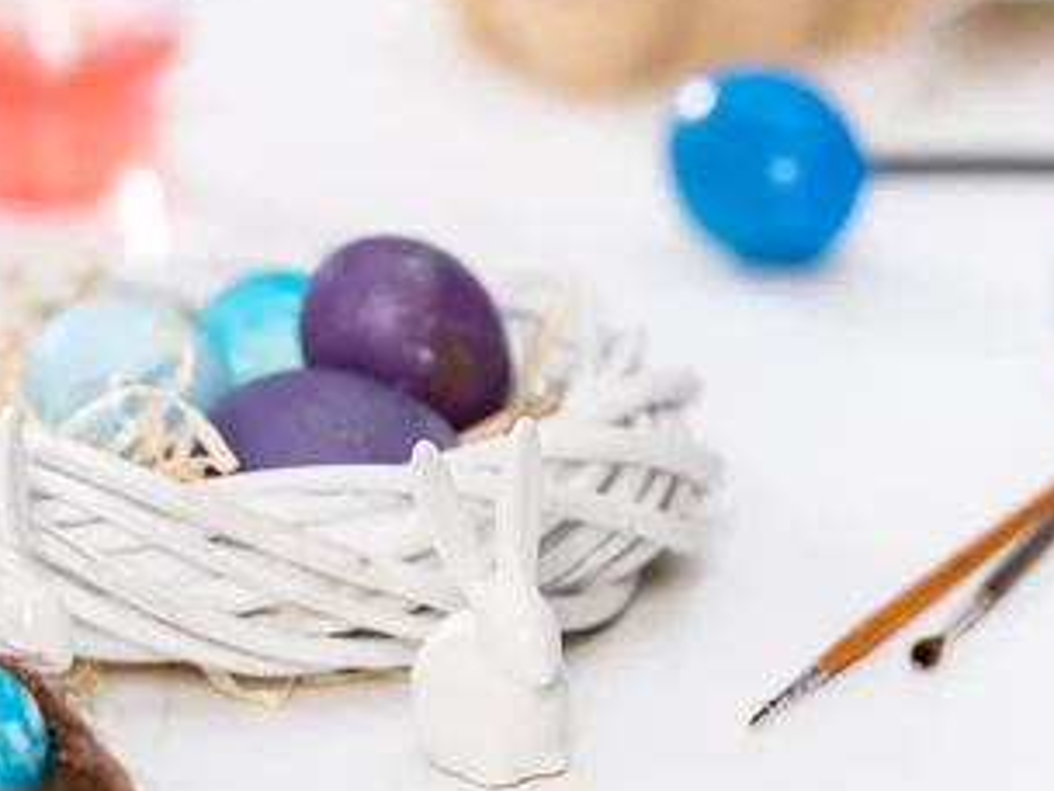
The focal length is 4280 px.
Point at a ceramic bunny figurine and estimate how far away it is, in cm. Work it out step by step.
Pixel: (494, 633)
Opposite edges: (497, 785), (514, 428)
Size in the image = sqrt((514 - 497)**2 + (785 - 428)**2) = 357 px
True size ~ 8.2 cm
Depth = focal length * true size / size in the image = 4280 * 8.2 / 357 = 98.3 cm
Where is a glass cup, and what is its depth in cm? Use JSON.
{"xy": [53, 29], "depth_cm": 147.1}
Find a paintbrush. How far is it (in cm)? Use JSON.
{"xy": [972, 556], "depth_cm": 111.0}
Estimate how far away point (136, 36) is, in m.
1.470
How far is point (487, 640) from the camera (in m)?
0.986
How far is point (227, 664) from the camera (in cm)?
102.1
